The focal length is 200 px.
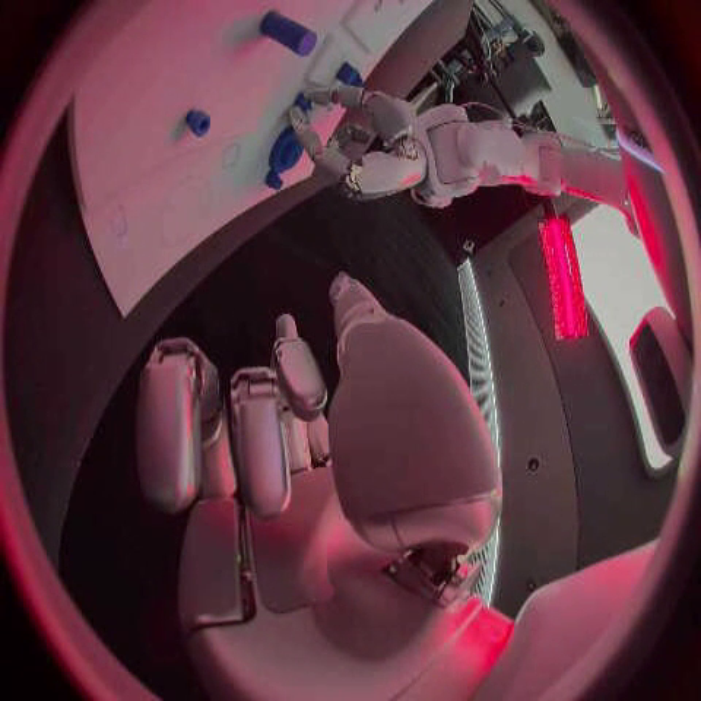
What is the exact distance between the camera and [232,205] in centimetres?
20.1

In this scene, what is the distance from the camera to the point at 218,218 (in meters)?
0.193

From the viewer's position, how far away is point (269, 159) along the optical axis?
0.198 meters

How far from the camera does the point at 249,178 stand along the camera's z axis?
0.192m

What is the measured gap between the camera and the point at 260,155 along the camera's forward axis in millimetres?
177
